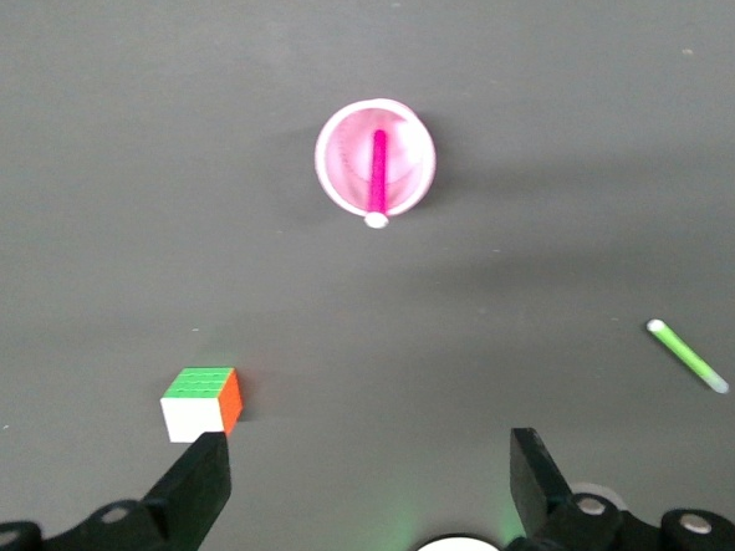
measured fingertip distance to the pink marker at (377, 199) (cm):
22.6
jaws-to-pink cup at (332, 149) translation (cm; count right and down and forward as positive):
[-4.9, -14.9, 25.6]
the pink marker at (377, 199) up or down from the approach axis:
up
